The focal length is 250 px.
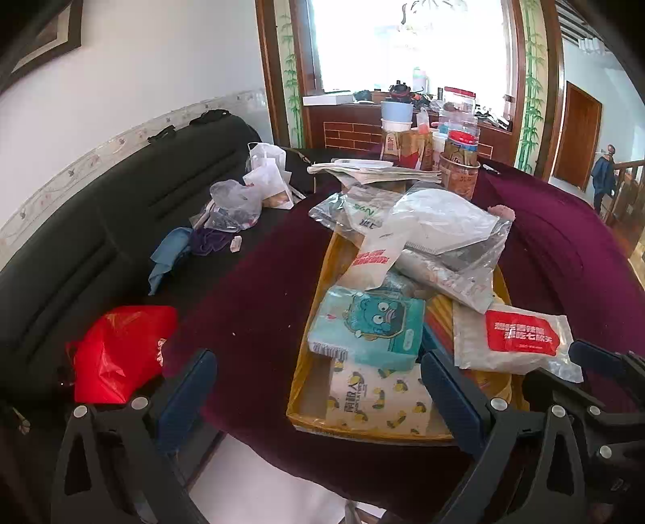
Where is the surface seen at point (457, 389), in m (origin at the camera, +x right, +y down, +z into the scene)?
(0.051, 0.042, 0.075)

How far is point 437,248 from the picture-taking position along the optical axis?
22.4 cm

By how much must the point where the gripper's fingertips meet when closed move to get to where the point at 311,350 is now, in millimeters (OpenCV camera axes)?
(-5, 16, 37)

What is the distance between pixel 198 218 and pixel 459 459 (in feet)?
3.621

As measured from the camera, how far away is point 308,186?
1.194 meters

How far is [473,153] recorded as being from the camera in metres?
0.347

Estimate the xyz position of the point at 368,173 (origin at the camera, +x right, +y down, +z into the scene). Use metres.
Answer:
(0.071, -0.148, 0.327)

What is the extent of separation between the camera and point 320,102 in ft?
3.776

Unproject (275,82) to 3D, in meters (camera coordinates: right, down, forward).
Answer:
(-0.281, -1.273, 1.234)

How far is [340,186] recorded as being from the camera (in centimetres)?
44.5

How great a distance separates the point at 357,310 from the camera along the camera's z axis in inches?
6.71

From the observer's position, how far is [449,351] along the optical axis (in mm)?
156

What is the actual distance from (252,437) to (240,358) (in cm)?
7.7

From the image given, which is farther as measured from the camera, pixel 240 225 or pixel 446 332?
pixel 240 225

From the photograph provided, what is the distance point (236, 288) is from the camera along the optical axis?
0.287 m

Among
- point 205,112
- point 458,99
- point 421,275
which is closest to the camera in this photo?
point 421,275

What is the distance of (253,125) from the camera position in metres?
1.509

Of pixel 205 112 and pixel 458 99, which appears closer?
pixel 458 99

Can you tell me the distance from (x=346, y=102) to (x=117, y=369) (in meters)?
1.569

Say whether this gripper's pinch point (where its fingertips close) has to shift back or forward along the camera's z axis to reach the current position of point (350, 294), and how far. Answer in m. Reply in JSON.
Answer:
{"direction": "forward", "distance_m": 0.051}

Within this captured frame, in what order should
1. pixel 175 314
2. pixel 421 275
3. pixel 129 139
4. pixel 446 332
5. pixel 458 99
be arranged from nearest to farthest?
pixel 446 332, pixel 421 275, pixel 458 99, pixel 175 314, pixel 129 139

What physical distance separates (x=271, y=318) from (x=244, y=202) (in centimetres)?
74.6

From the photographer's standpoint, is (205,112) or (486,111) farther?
(205,112)

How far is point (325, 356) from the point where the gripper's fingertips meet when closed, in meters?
0.053

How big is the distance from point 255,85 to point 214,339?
1.858 metres

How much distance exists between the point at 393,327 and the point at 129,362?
0.520 m

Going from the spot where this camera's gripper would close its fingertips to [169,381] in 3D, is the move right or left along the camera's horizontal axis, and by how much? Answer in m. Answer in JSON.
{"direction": "left", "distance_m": 0.056}
